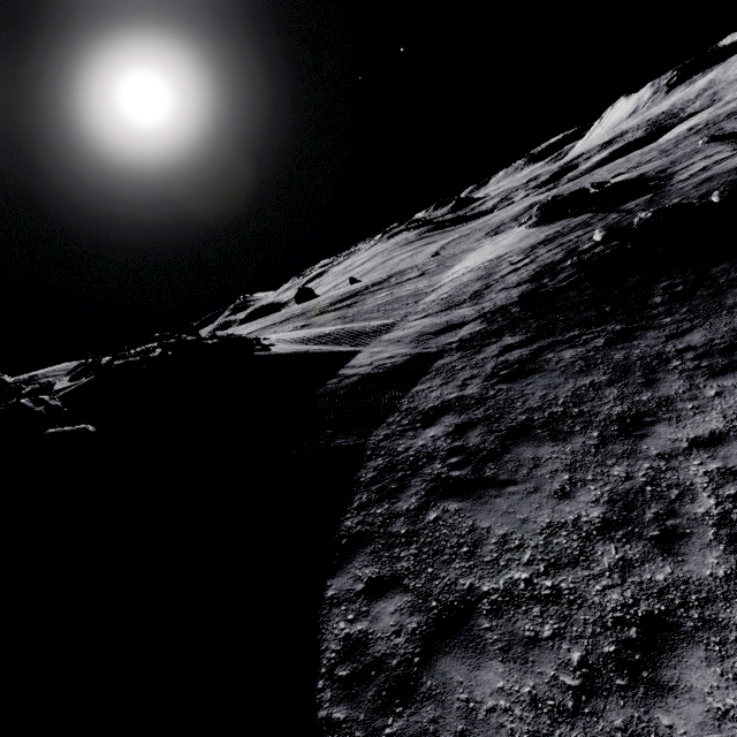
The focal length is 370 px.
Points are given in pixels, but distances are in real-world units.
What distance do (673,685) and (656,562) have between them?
142 cm

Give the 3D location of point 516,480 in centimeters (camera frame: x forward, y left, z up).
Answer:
(664, -267, -202)

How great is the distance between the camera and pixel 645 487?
574 cm

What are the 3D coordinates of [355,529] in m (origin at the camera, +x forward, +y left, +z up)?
(6.73, 0.24, -2.93)

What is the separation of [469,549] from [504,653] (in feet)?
4.79

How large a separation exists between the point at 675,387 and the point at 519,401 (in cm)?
297

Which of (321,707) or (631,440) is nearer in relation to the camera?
(321,707)

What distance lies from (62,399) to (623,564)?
1566cm

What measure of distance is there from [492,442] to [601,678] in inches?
168

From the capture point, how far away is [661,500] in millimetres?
5473

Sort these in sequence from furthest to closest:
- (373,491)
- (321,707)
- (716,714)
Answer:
(373,491) → (321,707) → (716,714)

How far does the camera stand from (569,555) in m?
5.13

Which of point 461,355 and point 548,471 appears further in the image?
point 461,355

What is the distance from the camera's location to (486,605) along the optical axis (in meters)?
4.86

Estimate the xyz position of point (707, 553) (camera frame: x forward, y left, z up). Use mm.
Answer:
(4641, -4271, -2328)

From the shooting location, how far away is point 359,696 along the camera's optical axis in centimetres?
438

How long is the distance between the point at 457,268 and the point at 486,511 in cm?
1900

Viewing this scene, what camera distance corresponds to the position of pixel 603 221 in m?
16.9

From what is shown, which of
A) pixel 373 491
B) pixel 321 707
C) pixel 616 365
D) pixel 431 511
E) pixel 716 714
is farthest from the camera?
pixel 616 365

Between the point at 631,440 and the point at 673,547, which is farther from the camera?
the point at 631,440

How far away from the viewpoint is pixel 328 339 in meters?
17.9

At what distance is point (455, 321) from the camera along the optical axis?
51.1ft

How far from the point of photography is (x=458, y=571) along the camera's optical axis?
540cm
